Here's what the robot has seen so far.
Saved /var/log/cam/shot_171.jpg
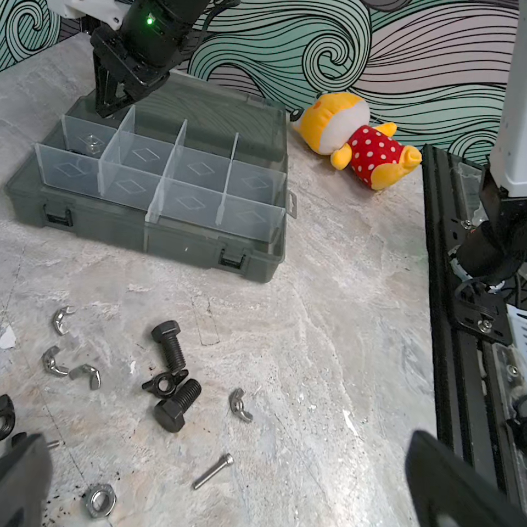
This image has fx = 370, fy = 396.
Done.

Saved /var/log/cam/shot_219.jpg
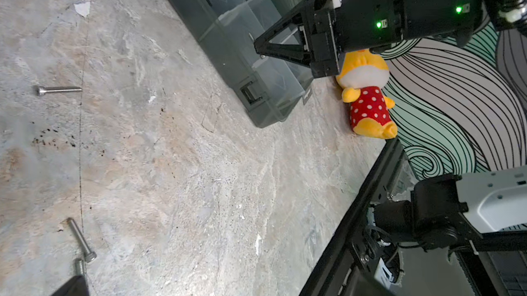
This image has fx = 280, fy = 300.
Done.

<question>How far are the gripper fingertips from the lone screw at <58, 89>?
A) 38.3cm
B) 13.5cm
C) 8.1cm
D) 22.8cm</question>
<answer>D) 22.8cm</answer>
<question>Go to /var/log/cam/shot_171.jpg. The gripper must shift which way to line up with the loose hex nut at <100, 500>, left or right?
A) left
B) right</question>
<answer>A) left</answer>
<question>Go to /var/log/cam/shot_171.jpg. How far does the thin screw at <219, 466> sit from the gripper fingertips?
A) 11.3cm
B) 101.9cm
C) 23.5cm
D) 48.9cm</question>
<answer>C) 23.5cm</answer>
